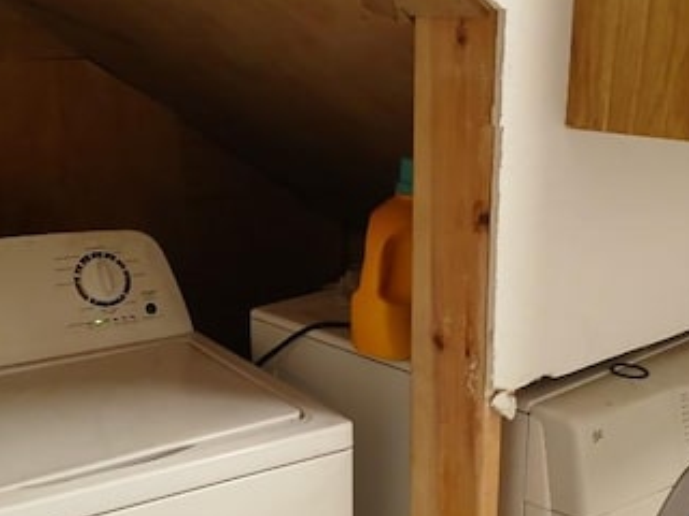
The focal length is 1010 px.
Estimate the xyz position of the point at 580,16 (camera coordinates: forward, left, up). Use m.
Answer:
(1.21, -0.28, 0.28)

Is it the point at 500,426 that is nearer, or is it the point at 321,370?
the point at 500,426

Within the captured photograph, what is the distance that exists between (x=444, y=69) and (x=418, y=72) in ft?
0.15

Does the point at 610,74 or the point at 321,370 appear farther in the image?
the point at 321,370

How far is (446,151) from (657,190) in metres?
0.36

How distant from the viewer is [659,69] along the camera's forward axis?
1142 mm

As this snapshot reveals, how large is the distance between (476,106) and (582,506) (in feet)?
1.87

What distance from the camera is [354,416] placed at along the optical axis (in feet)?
5.11

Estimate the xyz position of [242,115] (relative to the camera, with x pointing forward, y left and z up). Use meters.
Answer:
(1.92, 0.19, 0.27)

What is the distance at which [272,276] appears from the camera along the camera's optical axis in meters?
2.37

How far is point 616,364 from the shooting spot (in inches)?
59.1

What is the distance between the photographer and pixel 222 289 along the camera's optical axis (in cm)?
228

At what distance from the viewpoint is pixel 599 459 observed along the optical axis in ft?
4.46

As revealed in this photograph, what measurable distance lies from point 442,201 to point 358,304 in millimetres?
279

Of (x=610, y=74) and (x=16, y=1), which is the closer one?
(x=610, y=74)

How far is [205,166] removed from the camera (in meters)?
2.20

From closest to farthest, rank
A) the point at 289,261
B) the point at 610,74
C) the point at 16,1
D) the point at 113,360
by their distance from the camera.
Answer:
the point at 610,74 < the point at 113,360 < the point at 16,1 < the point at 289,261

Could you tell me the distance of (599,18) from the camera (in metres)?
1.19

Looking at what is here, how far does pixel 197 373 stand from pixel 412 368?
0.35 meters

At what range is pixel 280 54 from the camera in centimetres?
155

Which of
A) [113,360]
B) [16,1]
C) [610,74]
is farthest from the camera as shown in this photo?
[16,1]

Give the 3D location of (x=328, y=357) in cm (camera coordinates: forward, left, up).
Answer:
(158, 3, -16)

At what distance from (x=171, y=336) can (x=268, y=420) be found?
40 centimetres
